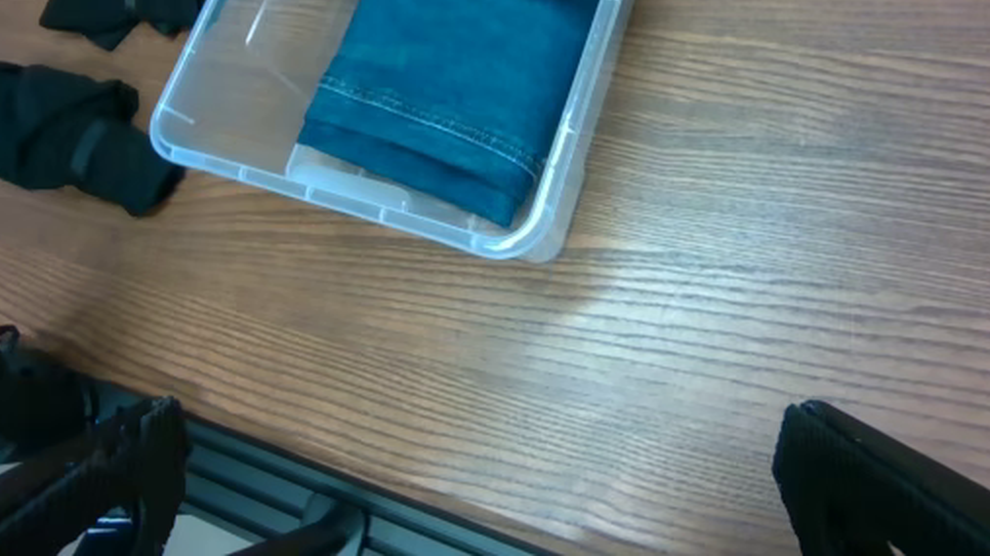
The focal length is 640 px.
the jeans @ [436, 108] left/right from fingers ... 3 cm to the left
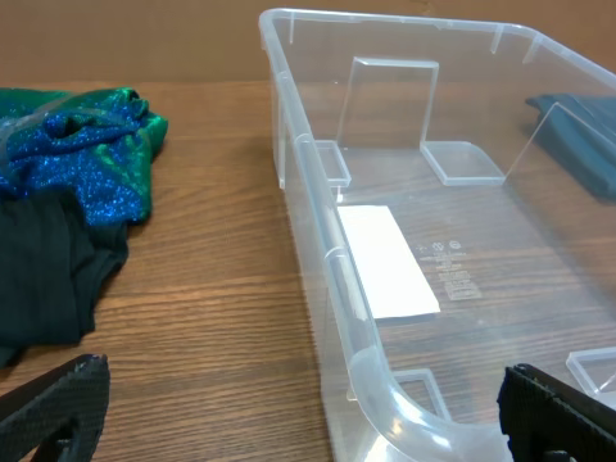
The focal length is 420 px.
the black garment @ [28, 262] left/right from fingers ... 18 cm to the left
